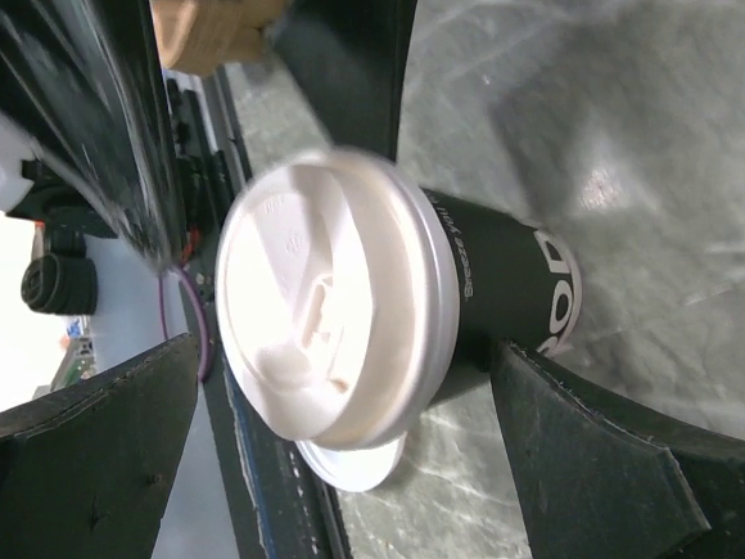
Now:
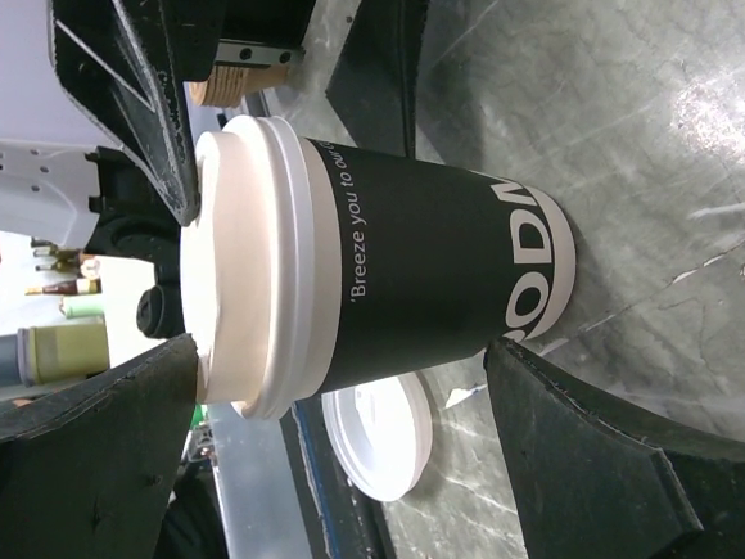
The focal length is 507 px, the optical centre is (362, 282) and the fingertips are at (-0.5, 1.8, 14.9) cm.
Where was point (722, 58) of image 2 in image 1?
out of view
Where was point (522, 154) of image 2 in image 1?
[543, 174]
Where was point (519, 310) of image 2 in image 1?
[557, 315]
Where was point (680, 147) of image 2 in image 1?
[704, 190]
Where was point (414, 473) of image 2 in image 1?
[390, 470]
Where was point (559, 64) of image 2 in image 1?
[592, 100]
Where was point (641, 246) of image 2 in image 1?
[658, 270]
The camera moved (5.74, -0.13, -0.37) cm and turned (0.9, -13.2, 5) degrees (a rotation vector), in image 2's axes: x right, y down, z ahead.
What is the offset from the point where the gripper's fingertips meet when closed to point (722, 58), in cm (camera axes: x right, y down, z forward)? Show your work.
Match in image 1: out of view, so can't triangulate
Depth by eye ≈ 13.1 cm
Right of the camera = (x - centre x) × depth / focal length = (722 - 362) × 13.1 / 507 = 9.3 cm
Down from the camera = (y - centre y) × depth / focal length = (58 - 282) × 13.1 / 507 = -5.8 cm
Offset = (right, down, depth) - fingertips = (9.3, -5.8, 13.1) - (-0.5, 1.8, 14.9) = (9.8, -7.6, -1.8) cm
Would the fingertips close on that exact spot? no
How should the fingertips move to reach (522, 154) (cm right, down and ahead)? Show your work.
Match in image 1: (543, 174)
Lens distortion: small
Corrected for the turn = (543, 174) rotated by (-0.9, 13.2, -5) degrees = (677, 148)
Parallax in x = 677 - 522 = 155 px
Pixels from centre = 677 - 362 = 315 px
Depth = (focal length × move right - pixels from centre × move ahead) / parallax = (507 × 5.74 - 315 × (-0.37)) / 155 = (2910.18 - (-116.55)) / 155 = 3026.73 / 155 = 19.5 cm
Right of the camera = (x - centre x) × depth / focal length = (522 - 362) × 19.5 / 507 = 6.2 cm
Down from the camera = (y - centre y) × depth / focal length = (154 - 282) × 19.5 / 507 = -4.9 cm
Offset = (right, down, depth) - fingertips = (6.2, -4.9, 19.5) - (-0.5, 1.8, 14.9) = (6.7, -6.7, 4.6) cm
Would the fingertips close on that exact spot? no
